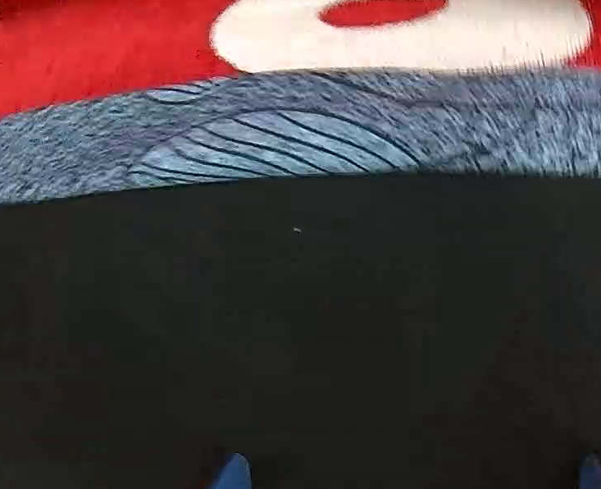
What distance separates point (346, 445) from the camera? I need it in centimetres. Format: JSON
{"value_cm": 11.9}
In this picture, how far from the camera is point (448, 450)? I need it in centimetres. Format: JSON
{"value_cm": 11.3}
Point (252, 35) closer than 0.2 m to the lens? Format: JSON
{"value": true}
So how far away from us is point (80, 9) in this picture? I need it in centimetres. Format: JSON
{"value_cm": 18.7}
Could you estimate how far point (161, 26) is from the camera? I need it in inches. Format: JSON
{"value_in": 6.7}
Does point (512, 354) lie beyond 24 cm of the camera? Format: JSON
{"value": false}
